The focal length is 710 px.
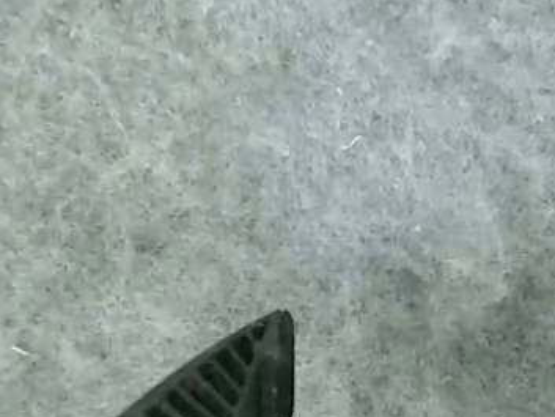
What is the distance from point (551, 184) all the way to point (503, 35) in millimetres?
40

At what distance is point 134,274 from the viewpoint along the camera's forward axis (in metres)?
0.17

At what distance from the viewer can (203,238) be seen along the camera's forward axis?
17.4cm

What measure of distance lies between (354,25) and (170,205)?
64 mm

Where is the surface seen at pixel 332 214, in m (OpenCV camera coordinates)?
(0.013, 0.002, 0.172)

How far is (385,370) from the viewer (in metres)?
0.16

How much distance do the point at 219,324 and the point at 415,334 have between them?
0.153 feet

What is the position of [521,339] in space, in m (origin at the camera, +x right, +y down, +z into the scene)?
(0.058, 0.031, 0.163)

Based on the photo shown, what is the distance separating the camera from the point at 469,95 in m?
0.17

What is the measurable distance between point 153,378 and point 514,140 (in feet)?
0.34

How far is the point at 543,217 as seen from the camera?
167mm

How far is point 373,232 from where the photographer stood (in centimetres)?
17.0

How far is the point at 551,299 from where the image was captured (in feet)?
0.54

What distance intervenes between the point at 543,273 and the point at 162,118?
0.10 m

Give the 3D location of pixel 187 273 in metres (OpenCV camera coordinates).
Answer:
(-0.021, 0.015, 0.172)

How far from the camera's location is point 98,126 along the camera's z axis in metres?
0.18

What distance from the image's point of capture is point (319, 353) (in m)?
0.17

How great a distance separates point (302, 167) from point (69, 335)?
0.07 metres
